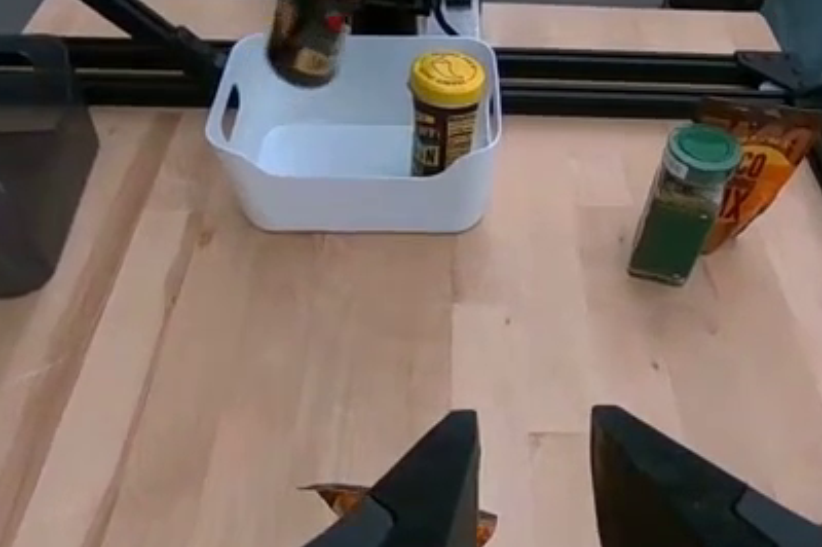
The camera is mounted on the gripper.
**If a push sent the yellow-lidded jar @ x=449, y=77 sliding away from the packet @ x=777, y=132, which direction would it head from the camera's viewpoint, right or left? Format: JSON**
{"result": "left"}

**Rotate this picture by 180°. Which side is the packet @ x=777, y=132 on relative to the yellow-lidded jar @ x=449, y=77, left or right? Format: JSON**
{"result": "left"}

